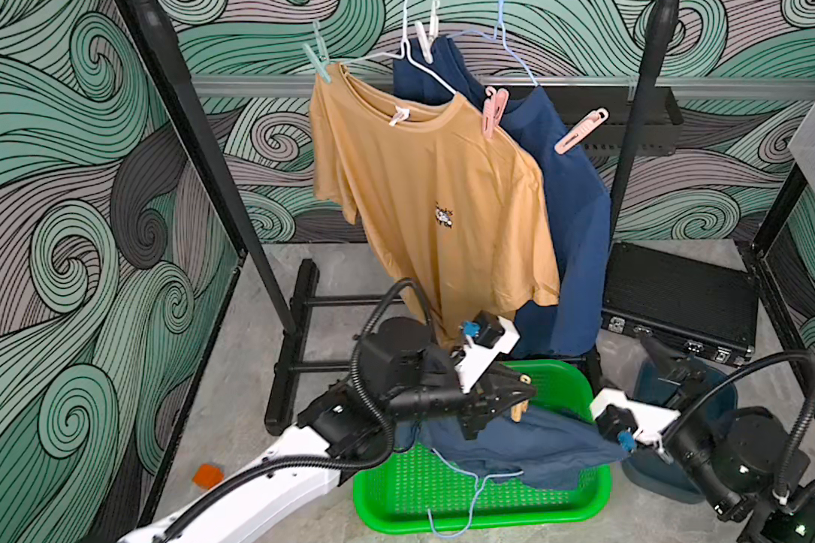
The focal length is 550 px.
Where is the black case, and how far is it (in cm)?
(710, 316), 103.3 cm
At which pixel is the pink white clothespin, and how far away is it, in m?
(575, 135), 0.596 m
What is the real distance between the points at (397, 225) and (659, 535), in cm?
62.6
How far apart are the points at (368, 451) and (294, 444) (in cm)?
7.3
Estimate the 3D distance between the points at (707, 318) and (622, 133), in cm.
47.1
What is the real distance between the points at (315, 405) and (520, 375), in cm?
25.0
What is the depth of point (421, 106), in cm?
68.6
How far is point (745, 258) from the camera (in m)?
1.24
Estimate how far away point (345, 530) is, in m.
0.84
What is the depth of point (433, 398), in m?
0.62
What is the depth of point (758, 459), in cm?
49.5
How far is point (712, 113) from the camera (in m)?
1.03
